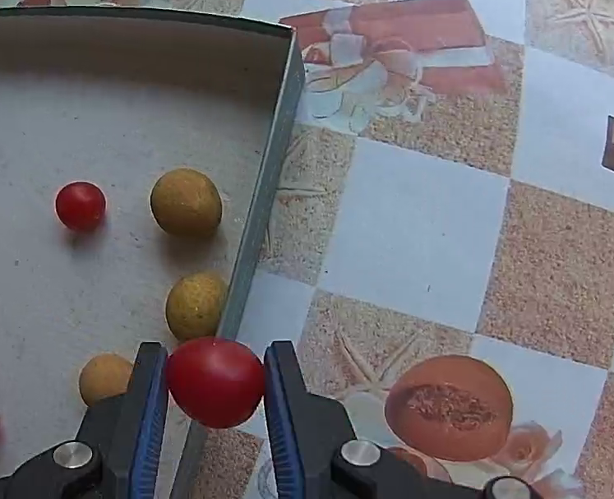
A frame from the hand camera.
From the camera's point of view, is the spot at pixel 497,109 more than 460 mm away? no
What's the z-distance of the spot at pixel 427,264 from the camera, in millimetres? Close to 193 mm.
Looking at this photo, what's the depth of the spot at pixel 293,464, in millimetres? About 79 mm.
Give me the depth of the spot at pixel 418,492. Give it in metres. Roughly 0.070 m from the viewpoint.
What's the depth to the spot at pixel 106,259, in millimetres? About 202 mm from the camera.
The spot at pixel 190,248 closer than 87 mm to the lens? no
